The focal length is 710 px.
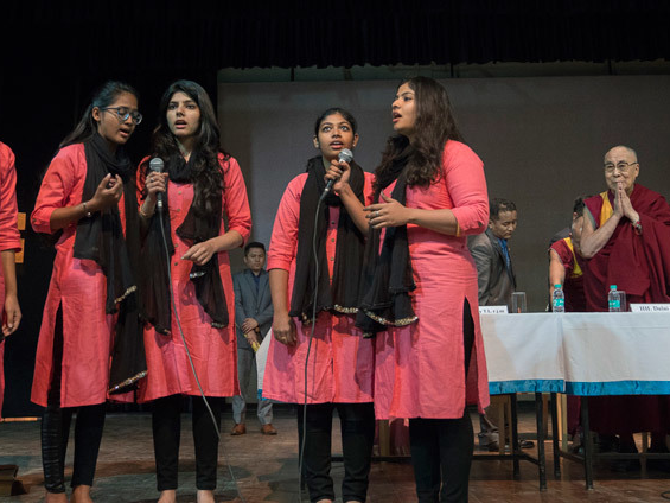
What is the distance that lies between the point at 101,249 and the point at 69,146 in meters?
0.42

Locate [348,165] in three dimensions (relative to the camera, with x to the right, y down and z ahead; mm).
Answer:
(40, -265, 2191)

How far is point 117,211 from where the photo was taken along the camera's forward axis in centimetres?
245

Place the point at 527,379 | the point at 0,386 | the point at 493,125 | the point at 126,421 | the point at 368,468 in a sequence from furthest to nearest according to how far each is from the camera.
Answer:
the point at 493,125
the point at 126,421
the point at 527,379
the point at 368,468
the point at 0,386

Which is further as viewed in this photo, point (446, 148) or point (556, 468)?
point (556, 468)

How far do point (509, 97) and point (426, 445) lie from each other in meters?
6.02

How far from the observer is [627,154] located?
3.57 meters

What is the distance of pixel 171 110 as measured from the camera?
102 inches

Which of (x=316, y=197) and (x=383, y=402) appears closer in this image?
(x=383, y=402)

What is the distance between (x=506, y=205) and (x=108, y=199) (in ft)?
9.68

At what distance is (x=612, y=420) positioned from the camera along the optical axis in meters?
3.52

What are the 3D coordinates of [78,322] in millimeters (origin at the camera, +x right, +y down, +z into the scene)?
(-828, 228, 2275)

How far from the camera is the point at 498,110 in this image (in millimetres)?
7433

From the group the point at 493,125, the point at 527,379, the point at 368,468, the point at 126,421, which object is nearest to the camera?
the point at 368,468

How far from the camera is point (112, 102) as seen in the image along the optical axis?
97.8 inches

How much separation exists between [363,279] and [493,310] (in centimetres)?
111

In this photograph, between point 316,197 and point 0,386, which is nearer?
point 0,386

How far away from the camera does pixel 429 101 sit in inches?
86.0

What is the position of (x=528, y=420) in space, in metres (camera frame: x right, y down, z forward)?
(1.63, 1.43, 6.05)

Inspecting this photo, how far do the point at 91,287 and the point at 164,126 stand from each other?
0.69 meters

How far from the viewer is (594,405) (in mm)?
3635

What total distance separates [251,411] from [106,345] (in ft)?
17.1

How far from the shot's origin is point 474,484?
3122 millimetres
